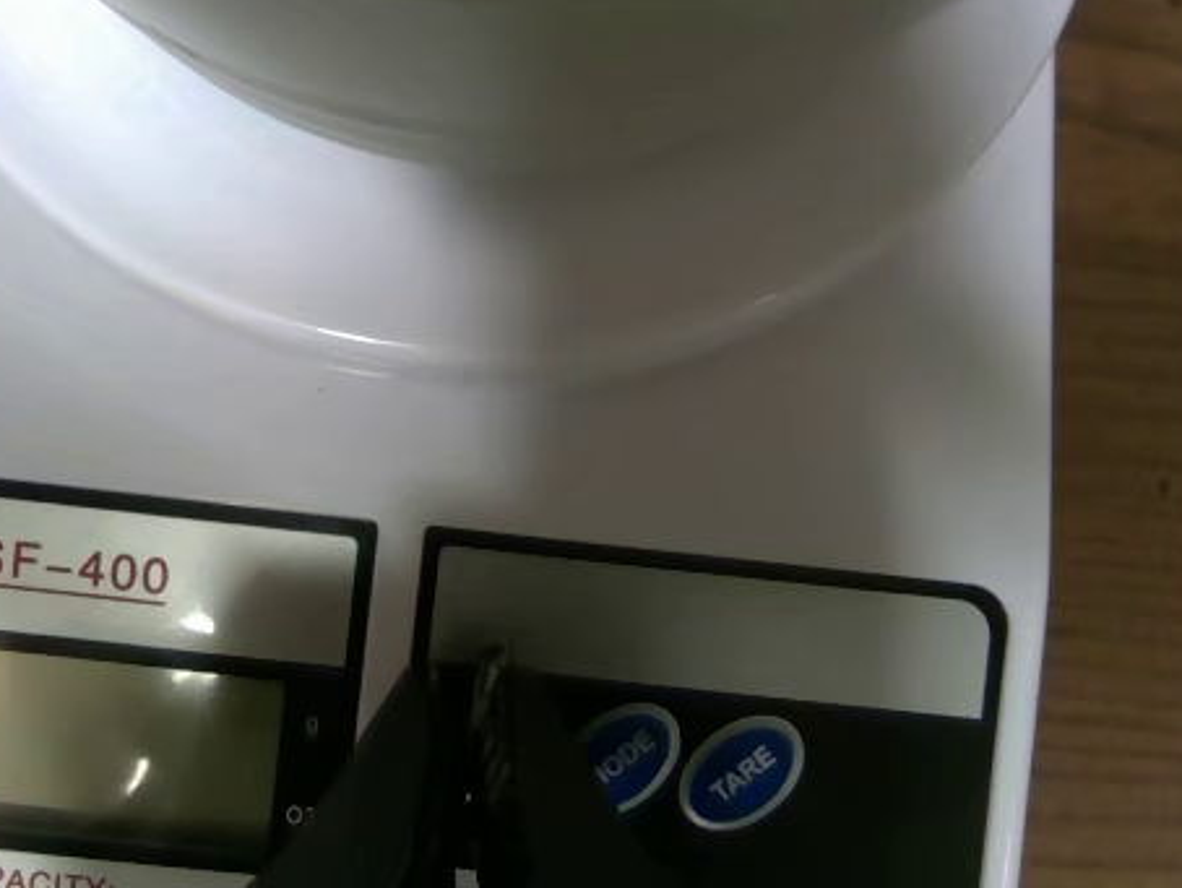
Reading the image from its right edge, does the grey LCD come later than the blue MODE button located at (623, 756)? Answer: yes
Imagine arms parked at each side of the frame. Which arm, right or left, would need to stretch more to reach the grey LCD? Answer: right
